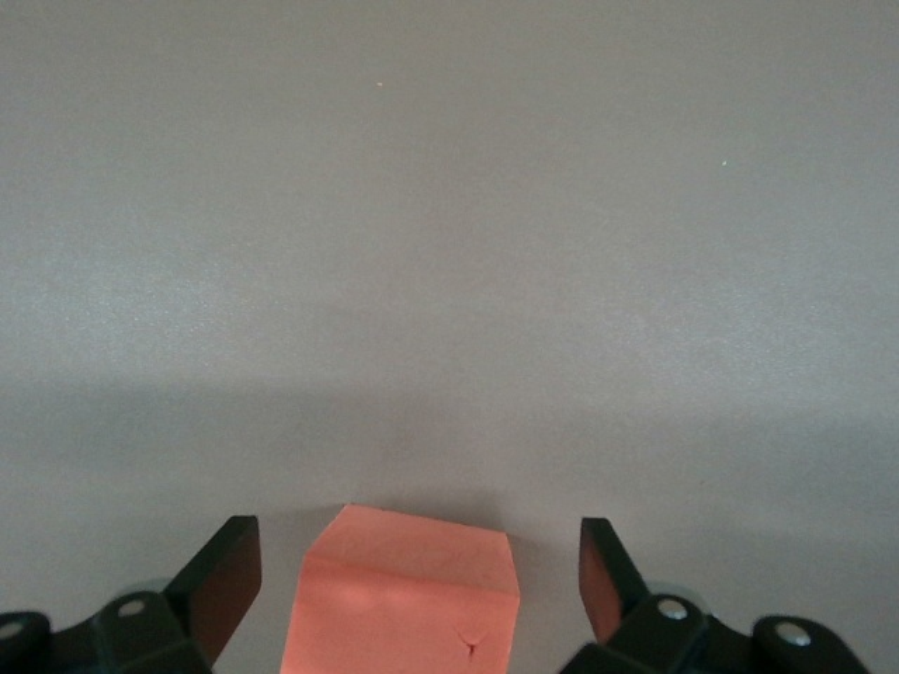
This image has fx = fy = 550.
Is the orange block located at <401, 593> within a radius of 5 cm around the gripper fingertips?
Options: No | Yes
Yes
